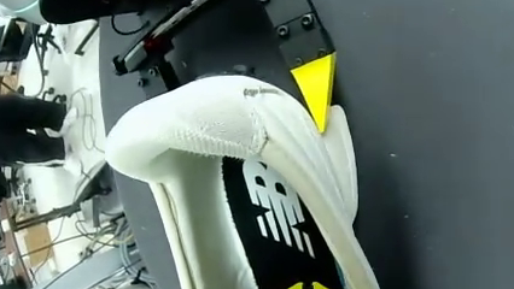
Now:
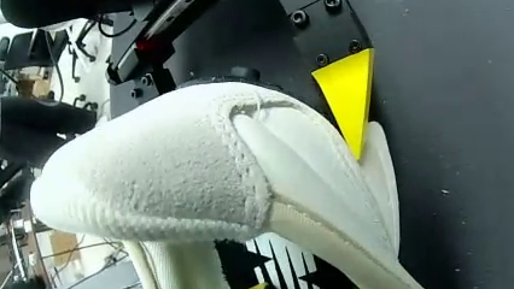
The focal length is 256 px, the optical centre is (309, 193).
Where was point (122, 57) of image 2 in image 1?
[129, 51]
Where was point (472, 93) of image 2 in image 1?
[415, 85]
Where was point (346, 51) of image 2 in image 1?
[316, 55]
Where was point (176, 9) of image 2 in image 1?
[181, 14]
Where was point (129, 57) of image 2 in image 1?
[138, 51]
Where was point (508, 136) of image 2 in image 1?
[445, 117]
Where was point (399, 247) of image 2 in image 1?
[359, 203]
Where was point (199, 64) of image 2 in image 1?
[192, 57]
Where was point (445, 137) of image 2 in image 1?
[392, 118]
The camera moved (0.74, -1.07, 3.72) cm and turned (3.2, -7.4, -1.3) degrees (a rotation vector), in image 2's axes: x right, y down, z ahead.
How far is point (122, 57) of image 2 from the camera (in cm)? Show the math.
In image 1: (129, 51)
Lens distortion: too large to triangulate
Depth ≈ 9.6 cm
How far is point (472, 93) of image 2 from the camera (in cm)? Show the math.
In image 1: (415, 85)
Lens distortion: too large to triangulate
Depth ≈ 10.0 cm
